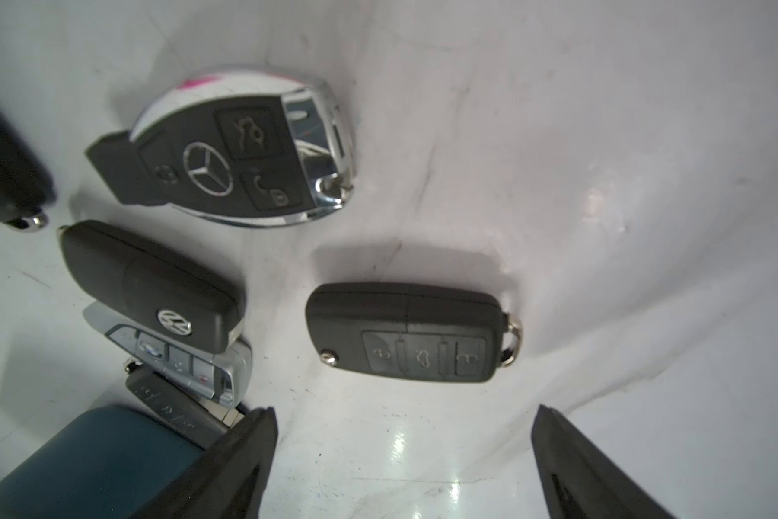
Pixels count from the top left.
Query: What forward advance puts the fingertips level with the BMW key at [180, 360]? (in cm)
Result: 3.2 centimetres
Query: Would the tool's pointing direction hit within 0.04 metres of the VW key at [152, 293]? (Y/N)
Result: N
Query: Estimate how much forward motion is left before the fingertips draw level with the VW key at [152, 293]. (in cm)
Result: 2.0 centimetres
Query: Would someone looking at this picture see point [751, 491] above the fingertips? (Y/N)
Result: N
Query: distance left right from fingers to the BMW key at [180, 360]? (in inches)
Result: left 3.9 inches
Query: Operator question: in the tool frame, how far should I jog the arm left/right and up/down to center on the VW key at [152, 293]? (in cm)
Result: left 8.7 centimetres / up 3.4 centimetres
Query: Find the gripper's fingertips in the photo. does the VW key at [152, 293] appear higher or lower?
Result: higher
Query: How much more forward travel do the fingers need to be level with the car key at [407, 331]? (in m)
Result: 0.006 metres
